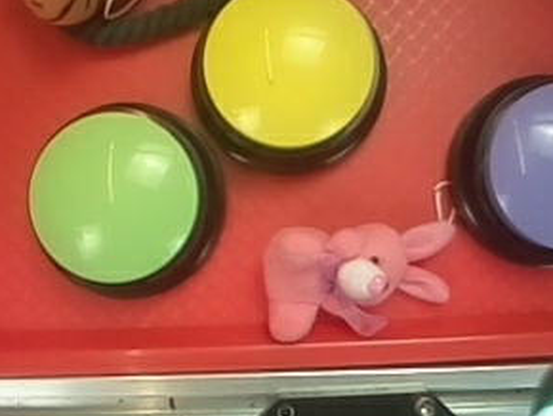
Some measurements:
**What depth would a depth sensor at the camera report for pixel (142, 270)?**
10.3 inches

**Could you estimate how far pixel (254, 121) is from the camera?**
10.3 inches

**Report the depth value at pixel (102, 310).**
11.4 inches

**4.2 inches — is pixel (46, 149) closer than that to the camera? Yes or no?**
no

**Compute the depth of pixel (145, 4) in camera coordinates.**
11.6 inches

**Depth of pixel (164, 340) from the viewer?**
11.1 inches

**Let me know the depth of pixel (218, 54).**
10.4 inches

